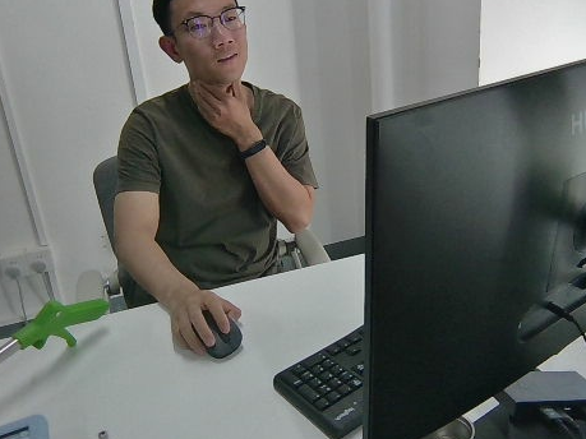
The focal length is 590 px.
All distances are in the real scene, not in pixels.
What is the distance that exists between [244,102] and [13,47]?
1061 mm

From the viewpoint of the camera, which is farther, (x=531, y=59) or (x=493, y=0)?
(x=531, y=59)

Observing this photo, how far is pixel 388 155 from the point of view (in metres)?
0.40

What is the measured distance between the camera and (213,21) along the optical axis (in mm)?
1154

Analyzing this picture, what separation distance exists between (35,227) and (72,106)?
46.5 centimetres

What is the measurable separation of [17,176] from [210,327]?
1.46 metres

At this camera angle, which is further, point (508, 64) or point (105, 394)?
point (508, 64)

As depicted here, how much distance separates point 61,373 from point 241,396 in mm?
288

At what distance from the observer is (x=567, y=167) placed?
512 mm

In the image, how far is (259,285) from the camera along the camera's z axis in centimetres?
108.4

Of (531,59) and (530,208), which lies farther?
(531,59)

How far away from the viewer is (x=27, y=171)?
209.4 centimetres

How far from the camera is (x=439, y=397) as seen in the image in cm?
53.9

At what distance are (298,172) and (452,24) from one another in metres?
0.77

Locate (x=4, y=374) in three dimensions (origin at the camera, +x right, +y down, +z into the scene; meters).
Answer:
(-0.432, 0.232, 0.922)

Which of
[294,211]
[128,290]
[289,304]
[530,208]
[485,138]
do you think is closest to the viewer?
[485,138]

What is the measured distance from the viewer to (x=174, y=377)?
2.874 feet

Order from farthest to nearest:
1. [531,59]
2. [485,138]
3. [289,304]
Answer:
[531,59], [289,304], [485,138]

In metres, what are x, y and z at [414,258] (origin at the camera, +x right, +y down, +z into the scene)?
(0.093, 0.030, 0.449)

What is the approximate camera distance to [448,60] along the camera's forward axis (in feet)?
5.97

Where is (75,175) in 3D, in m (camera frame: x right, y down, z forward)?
(-0.779, -0.160, 2.162)

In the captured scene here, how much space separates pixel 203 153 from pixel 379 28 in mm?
889

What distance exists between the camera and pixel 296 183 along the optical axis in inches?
53.65
